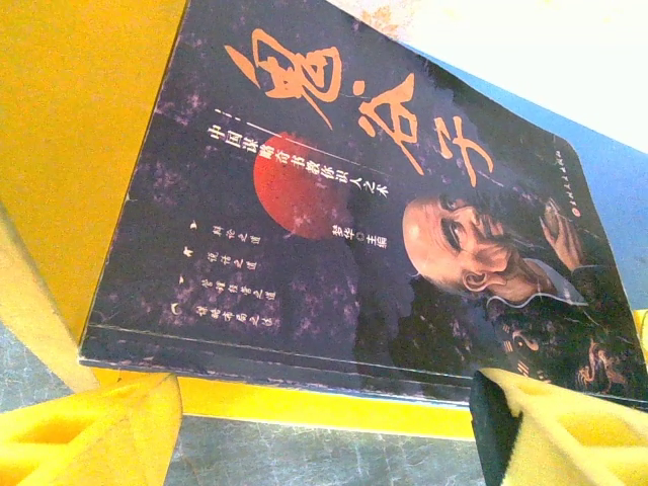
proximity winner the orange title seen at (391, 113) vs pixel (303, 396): orange title seen at (391, 113)
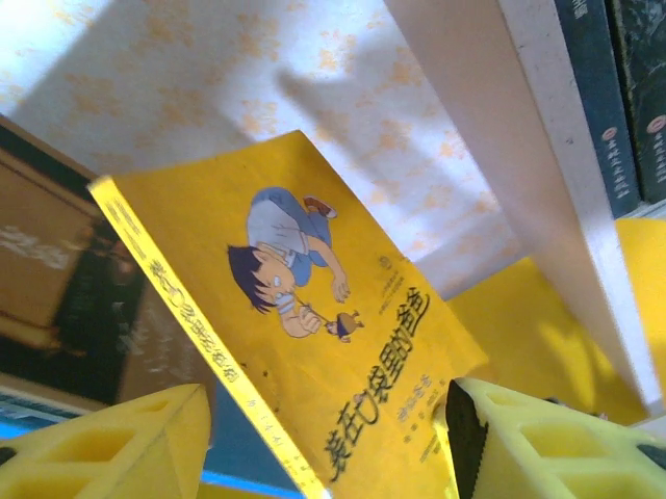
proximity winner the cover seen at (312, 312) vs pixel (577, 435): pixel (577, 435)
